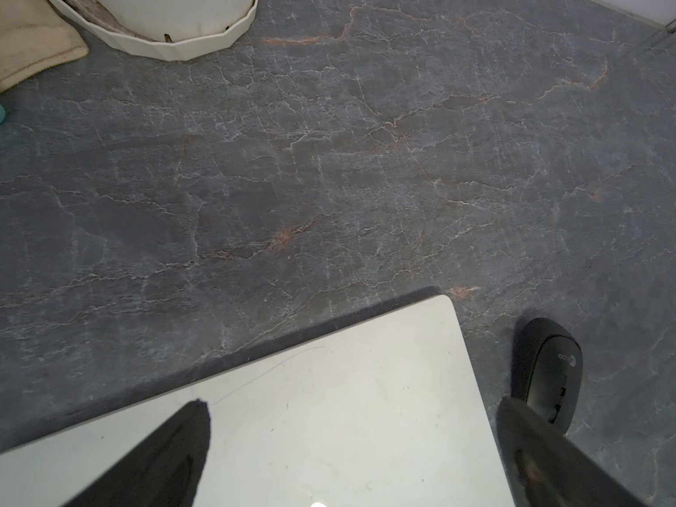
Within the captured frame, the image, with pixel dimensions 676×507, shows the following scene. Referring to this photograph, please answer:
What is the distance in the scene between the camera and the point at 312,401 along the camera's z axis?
0.208 meters

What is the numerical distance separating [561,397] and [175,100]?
1.250 ft

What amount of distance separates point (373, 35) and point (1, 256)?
336 millimetres

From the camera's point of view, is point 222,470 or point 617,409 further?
point 617,409

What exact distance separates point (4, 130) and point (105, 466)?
0.206m

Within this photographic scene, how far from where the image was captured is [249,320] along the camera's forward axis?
21.6 cm

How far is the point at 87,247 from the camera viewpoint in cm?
19.7

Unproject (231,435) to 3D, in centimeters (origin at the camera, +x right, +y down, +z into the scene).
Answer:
(-6.8, 11.0, 19.4)

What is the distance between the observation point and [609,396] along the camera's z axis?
11.72 inches

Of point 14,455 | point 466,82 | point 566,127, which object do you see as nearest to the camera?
point 14,455

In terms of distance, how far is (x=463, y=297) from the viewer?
27.0 cm

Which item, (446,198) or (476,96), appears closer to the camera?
(446,198)

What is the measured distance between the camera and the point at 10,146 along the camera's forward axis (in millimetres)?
196

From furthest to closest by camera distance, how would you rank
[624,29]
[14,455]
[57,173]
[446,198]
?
[624,29]
[446,198]
[57,173]
[14,455]

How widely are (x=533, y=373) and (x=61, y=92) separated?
411mm

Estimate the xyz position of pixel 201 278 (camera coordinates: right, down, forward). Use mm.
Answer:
(-96, 16, 212)

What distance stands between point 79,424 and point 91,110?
0.190m

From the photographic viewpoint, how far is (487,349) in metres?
0.267

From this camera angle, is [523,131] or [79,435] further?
[523,131]

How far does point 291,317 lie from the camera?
0.224 meters

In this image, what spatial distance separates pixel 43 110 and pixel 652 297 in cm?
61.1

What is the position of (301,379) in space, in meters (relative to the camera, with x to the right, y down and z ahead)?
(-0.025, 0.081, 0.206)

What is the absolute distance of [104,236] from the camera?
20.0 cm
